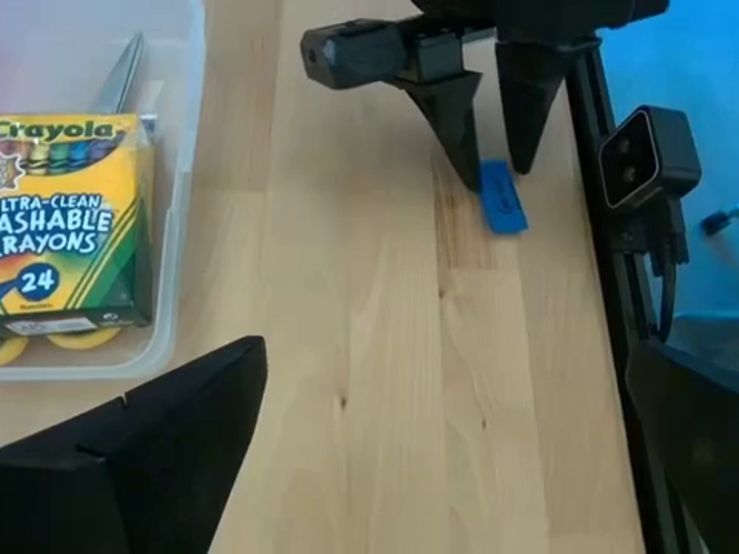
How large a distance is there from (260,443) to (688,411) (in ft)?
0.62

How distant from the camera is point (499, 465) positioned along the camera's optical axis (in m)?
0.23

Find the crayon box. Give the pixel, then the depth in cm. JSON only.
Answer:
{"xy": [39, 217], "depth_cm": 21.8}

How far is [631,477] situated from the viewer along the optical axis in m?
0.24

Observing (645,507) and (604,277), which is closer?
(645,507)

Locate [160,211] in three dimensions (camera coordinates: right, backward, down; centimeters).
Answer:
(-10.3, -25.4, -3.3)

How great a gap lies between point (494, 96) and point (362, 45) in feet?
0.45

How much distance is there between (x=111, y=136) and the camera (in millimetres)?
237

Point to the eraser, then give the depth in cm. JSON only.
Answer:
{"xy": [502, 197], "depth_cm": 28.7}

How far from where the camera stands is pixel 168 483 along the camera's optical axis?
7.4 centimetres

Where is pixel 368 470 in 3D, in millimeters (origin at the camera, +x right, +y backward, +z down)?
(0, -230, 90)

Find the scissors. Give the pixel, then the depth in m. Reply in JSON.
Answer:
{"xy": [123, 77], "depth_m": 0.291}

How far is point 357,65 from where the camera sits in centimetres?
21.7

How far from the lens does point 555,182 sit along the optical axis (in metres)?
0.30

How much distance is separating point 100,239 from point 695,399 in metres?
0.22

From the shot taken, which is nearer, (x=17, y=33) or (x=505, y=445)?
(x=505, y=445)

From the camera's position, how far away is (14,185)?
0.22 metres

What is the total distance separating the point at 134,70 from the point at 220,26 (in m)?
0.06

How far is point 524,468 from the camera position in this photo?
23.6 centimetres

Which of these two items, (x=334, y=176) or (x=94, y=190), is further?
(x=334, y=176)
